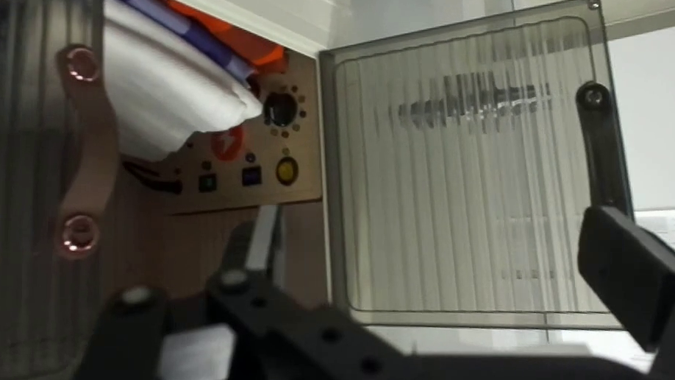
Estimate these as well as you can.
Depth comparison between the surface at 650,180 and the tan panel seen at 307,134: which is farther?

The surface at 650,180.

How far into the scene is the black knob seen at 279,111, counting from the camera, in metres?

0.429 m.

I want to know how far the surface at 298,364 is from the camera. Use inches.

3.6 in.

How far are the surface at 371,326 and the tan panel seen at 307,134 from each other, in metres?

0.151 m.

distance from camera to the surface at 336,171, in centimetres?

40.2 cm.

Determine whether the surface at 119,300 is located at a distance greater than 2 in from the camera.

Yes.

